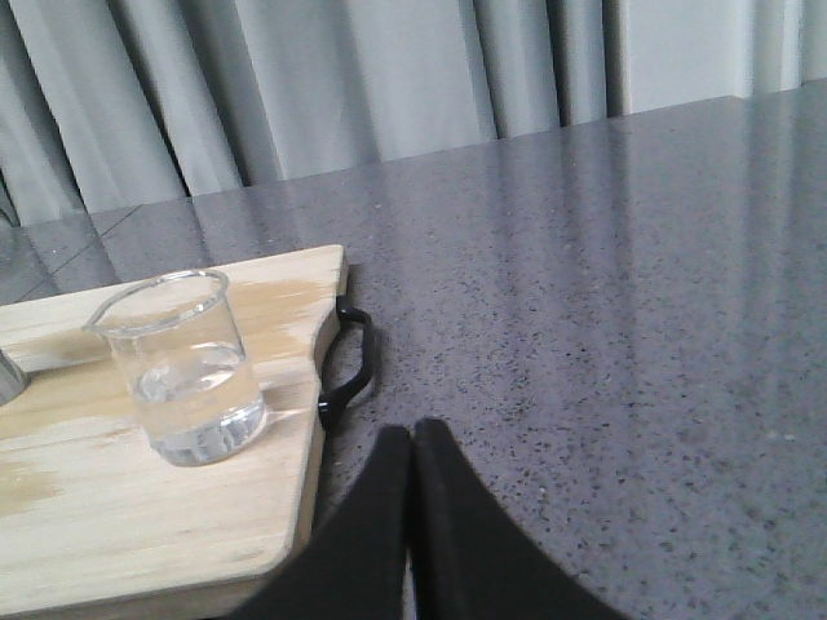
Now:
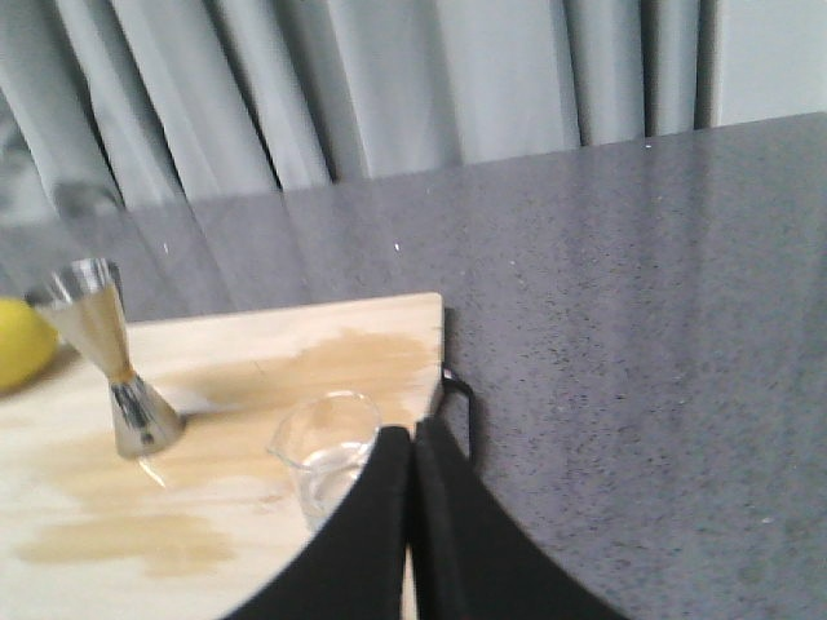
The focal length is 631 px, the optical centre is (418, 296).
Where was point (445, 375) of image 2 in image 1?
[341, 309]
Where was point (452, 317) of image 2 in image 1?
[358, 270]
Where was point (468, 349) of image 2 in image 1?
[372, 293]
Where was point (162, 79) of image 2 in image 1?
[56, 78]
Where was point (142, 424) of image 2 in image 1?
out of view
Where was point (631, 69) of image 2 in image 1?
[540, 60]
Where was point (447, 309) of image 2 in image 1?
[353, 264]
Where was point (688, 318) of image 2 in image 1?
[604, 249]
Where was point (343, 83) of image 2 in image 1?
[252, 82]
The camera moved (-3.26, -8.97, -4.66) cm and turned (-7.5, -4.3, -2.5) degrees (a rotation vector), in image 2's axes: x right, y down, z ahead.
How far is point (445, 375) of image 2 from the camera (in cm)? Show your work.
In image 1: (341, 309)
Lens distortion: small
Without the rotation = (341, 309) rotated by (7.5, 4.3, 2.5) degrees = (390, 224)
Disparity in y = 224 - 375 = -151 px
Pixels from centre = 224 - 296 = -72 px
Depth = (focal length * move down - pixels from centre * move ahead) / disparity = (631 * (-8.97) - (-72) * (-4.66)) / (-151) = (-5660.07 - 335.52) / (-151) = -5995.59 / (-151) = 39.7 cm
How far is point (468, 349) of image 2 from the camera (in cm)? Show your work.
In image 1: (372, 293)
Lens distortion: small
Without the rotation = (372, 293) rotated by (7.5, 4.3, 2.5) degrees = (421, 209)
Disparity in y = 209 - 349 = -140 px
Pixels from centre = 209 - 296 = -87 px
Depth = (focal length * move down - pixels from centre * move ahead) / disparity = (631 * (-8.97) - (-87) * (-4.66)) / (-140) = (-5660.07 - 405.42) / (-140) = -6065.49 / (-140) = 43.3 cm
